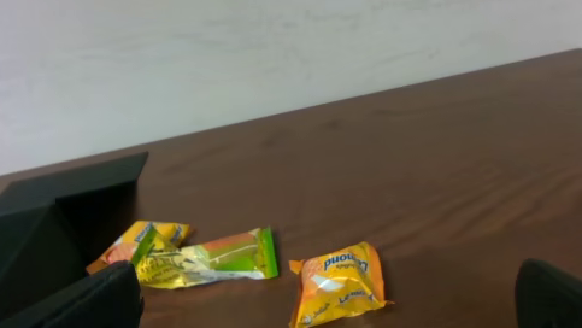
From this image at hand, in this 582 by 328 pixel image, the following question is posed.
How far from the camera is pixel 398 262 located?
319 millimetres

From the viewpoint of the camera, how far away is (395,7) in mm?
564

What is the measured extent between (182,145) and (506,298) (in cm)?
46.4

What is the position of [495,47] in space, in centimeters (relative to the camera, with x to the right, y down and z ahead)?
(33.5, -19.0, 60.4)

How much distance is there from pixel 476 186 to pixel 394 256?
124 millimetres

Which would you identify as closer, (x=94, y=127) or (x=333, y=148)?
(x=333, y=148)

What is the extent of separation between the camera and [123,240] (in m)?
0.380

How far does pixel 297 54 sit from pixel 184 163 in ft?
0.748

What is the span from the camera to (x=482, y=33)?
0.591 metres

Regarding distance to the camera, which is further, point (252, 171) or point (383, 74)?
point (383, 74)

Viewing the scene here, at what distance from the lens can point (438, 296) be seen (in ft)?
0.928

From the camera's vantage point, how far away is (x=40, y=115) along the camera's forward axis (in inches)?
23.75

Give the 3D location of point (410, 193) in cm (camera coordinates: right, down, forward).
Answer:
(12.1, 3.0, 38.9)

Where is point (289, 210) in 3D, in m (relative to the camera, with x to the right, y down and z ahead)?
(0.000, 0.047, 0.407)

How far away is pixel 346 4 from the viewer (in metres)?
0.557

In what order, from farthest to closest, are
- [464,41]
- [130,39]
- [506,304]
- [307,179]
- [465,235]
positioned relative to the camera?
[464,41]
[130,39]
[307,179]
[465,235]
[506,304]

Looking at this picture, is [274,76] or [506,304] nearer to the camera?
[506,304]

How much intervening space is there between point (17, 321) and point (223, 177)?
0.419m

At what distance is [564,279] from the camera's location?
0.257 feet

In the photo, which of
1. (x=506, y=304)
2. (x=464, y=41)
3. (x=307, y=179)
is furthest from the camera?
(x=464, y=41)

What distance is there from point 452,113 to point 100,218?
1.497ft

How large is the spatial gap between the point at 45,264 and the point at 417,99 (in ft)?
1.600

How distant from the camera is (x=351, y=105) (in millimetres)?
600
